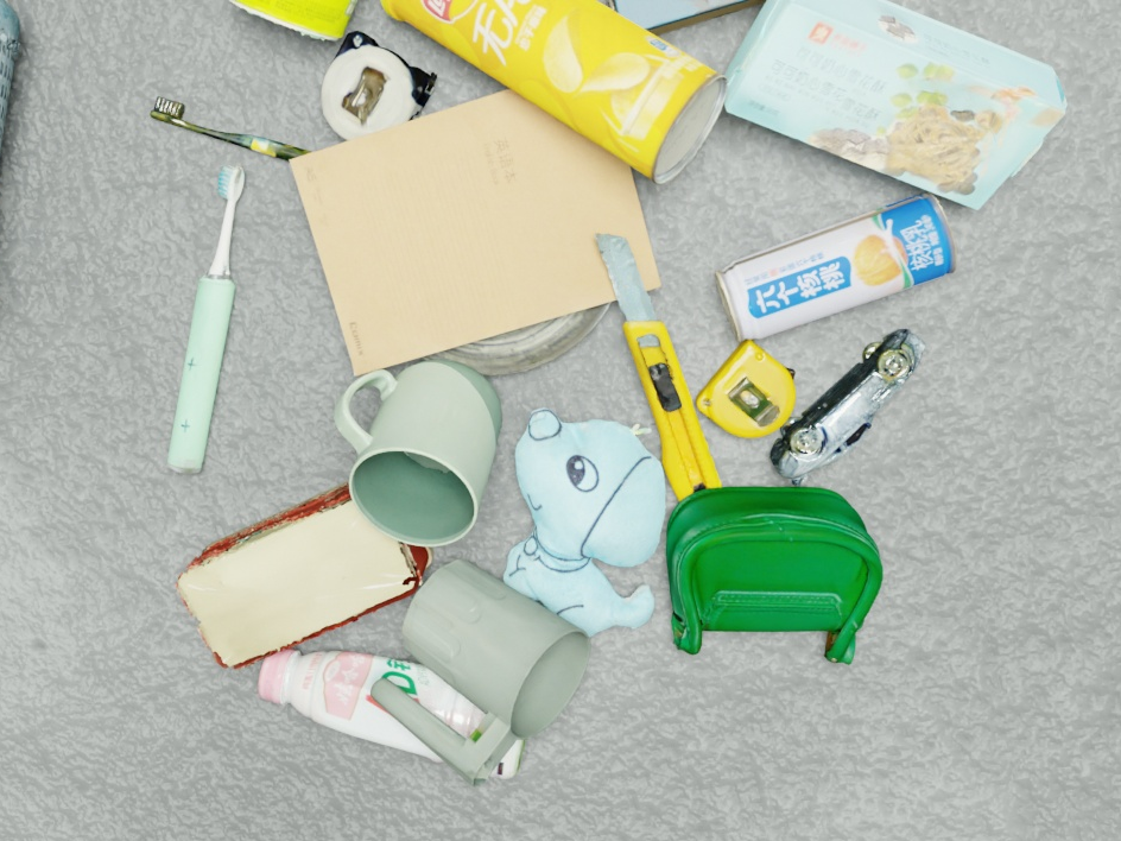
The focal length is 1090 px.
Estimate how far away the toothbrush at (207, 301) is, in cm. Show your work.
Opposite edges: (238, 167), (184, 472)
True size across the view ≈ 22.1 cm
Apparent size = sqrt((238 - 184)^2 + (472 - 167)^2) = 310 px
Depth = focal length * true size / apparent size = 1090 * 22.1 / 310 = 77.7 cm
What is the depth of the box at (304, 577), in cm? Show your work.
Opposite edges: (208, 647), (428, 549)
True size across the view ≈ 17.2 cm
Apparent size = sqrt((428 - 208)^2 + (647 - 549)^2) = 241 px
Depth = focal length * true size / apparent size = 1090 * 17.2 / 241 = 77.8 cm
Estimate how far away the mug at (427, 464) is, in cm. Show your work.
Opposite edges: (422, 360), (422, 547)
True size across the view ≈ 12.2 cm
Apparent size = 547 - 360 = 187 px
Depth = focal length * true size / apparent size = 1090 * 12.2 / 187 = 71.1 cm
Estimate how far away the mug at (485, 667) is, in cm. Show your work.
Opposite edges: (410, 602), (567, 705)
True size across the view ≈ 12.7 cm
Apparent size = sqrt((567 - 410)^2 + (705 - 602)^2) = 188 px
Depth = focal length * true size / apparent size = 1090 * 12.7 / 188 = 73.6 cm
